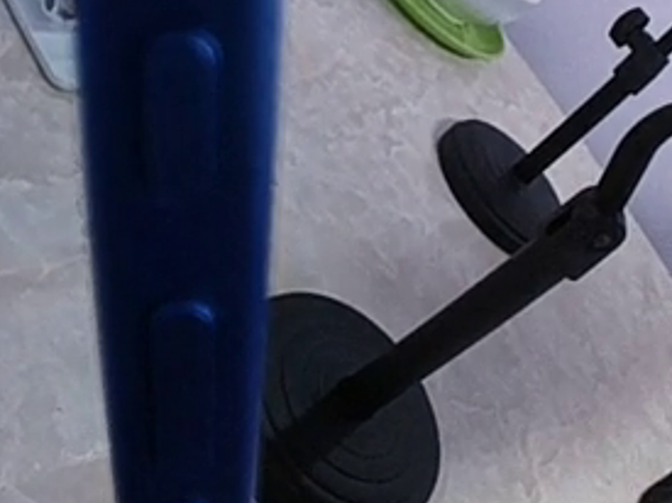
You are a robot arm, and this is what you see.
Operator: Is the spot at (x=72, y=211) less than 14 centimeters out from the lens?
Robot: no
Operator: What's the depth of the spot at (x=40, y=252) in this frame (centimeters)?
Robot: 31.0 centimeters
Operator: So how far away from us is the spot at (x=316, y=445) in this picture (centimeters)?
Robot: 32.8 centimeters
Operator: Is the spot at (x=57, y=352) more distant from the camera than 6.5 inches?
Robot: yes
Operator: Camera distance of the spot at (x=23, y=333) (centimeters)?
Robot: 28.5 centimeters
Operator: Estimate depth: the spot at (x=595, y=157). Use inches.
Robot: 32.6 inches
